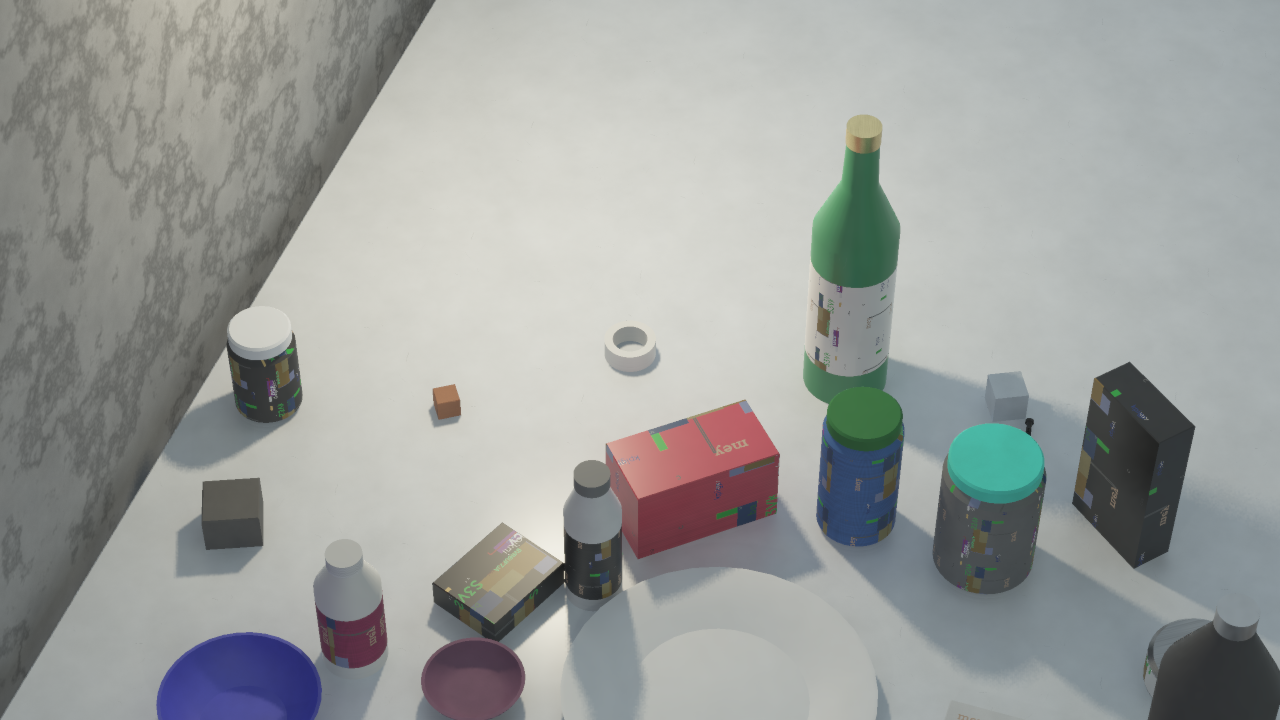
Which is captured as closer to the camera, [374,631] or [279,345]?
[374,631]

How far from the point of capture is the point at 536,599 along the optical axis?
2277 mm

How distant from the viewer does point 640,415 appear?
243.9cm

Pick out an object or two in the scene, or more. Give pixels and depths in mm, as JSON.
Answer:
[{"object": "box", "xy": [1132, 464], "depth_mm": 2250}, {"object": "bottle", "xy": [592, 538], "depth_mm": 2215}]

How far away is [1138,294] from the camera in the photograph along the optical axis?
2547 mm

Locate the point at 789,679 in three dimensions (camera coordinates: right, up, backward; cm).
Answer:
(12.3, -26.2, -222.9)

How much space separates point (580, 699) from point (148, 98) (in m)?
0.62

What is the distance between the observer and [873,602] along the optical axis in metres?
2.29

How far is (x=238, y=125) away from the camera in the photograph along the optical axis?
97.34 inches

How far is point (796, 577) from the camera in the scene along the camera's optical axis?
2.31m

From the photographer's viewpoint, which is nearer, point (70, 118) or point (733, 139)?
point (70, 118)

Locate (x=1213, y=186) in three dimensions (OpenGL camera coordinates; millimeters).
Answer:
(560, 169, -2652)

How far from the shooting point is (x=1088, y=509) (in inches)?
92.28

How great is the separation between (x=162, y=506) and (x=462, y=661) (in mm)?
321

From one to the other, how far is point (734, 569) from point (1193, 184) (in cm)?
68.2

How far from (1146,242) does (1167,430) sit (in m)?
0.43

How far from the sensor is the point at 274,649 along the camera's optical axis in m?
2.22
